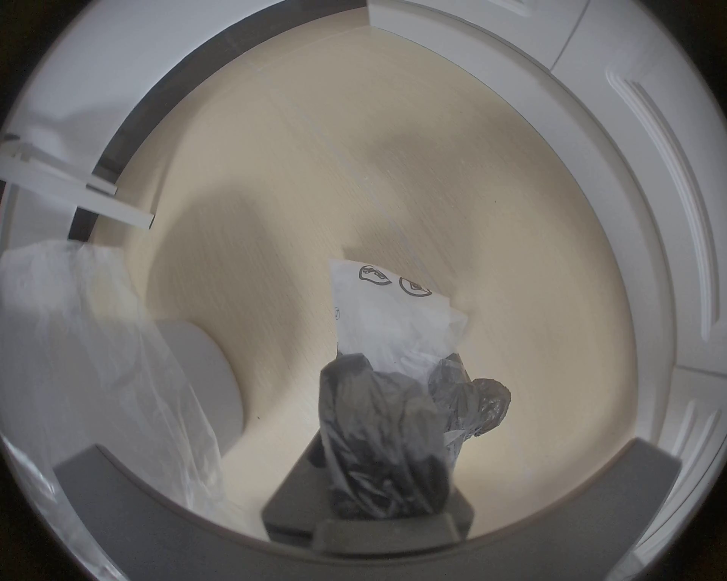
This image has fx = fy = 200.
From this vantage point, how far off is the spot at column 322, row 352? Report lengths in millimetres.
approximately 178 millimetres
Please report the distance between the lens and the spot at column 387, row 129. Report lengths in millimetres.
approximately 182 millimetres
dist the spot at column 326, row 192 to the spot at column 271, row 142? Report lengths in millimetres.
approximately 118 millimetres
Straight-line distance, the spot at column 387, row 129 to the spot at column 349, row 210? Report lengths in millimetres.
approximately 110 millimetres
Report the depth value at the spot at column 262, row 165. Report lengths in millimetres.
approximately 196 millimetres
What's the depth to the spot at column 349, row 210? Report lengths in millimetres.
approximately 181 millimetres
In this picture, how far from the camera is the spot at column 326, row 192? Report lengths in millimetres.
approximately 185 millimetres
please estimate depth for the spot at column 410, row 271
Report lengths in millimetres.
approximately 173 millimetres
